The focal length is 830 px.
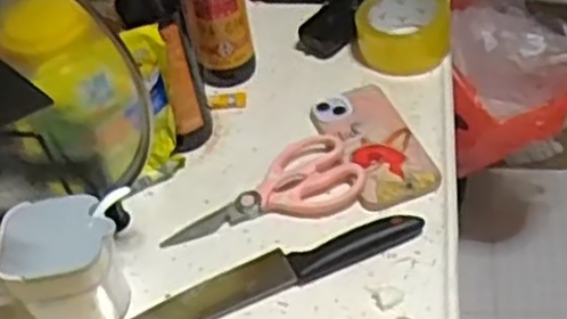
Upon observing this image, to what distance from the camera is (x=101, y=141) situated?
0.753 m

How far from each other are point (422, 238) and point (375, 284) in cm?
6.2

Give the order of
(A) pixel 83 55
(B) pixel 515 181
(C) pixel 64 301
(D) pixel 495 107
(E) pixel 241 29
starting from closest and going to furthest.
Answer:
1. (C) pixel 64 301
2. (A) pixel 83 55
3. (E) pixel 241 29
4. (D) pixel 495 107
5. (B) pixel 515 181

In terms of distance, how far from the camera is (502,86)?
1.320 metres

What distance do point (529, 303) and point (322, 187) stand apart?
978mm

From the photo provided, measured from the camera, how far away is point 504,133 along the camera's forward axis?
1.361 metres

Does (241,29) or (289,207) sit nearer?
(289,207)

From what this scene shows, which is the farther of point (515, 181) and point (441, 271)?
point (515, 181)

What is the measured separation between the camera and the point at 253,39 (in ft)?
3.050

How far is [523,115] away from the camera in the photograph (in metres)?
1.326

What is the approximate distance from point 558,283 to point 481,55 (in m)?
0.565

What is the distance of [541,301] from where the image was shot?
161.2 cm

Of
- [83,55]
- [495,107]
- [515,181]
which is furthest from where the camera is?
[515,181]

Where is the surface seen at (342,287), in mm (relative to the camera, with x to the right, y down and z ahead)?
(50, 109, 709)

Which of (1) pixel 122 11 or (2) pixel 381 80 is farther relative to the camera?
(2) pixel 381 80

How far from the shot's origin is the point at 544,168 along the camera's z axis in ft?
6.016

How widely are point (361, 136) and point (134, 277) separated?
0.841ft

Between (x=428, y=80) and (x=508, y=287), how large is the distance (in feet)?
2.869

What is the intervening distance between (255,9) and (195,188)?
26.6 centimetres

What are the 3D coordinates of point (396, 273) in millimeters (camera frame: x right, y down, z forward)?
(97, 98, 710)

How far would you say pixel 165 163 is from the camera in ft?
2.682

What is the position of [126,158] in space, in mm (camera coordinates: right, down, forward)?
(-143, 0, 766)

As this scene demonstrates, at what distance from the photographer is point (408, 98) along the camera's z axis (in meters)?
0.854
